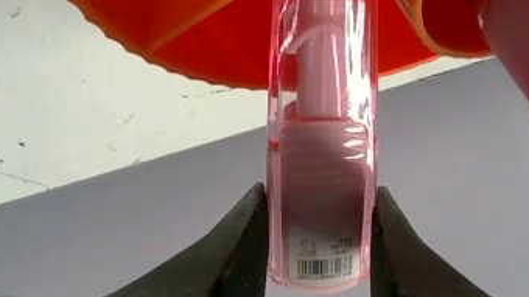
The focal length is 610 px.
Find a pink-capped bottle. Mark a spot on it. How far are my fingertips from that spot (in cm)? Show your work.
Where the fingertips would meet: at (315, 164), depth ≈ 14.9 cm
Pink-capped bottle: at (321, 64), depth ≈ 12.0 cm
Ahead = object depth - fingertip depth = 12.0 - 14.9 = -2.9 cm
Right of the fingertips ≈ 0.2 cm
Down from the fingertips ≈ -2.3 cm
Straight-line distance = √(ahead² + right² + down²) = √((-2.9)² + 0.2² + (-2.3)²) = 3.7 cm
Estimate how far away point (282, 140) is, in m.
0.122
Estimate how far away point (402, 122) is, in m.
0.450
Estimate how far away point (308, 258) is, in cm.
11.6
